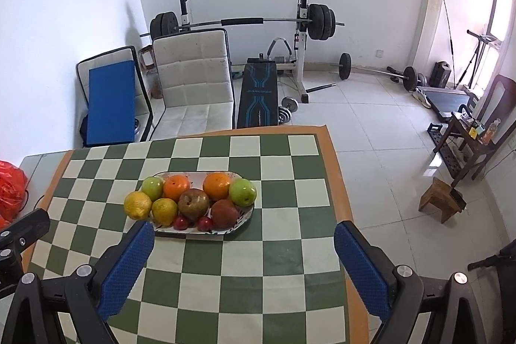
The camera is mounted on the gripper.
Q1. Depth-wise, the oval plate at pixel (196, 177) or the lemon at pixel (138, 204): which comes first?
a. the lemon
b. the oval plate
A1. a

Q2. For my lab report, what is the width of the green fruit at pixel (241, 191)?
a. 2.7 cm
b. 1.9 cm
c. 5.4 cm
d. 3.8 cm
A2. c

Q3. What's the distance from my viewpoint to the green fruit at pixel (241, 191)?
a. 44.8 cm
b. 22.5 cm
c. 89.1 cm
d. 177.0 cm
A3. a

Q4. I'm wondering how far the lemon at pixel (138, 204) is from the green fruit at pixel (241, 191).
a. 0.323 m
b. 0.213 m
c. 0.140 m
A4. b

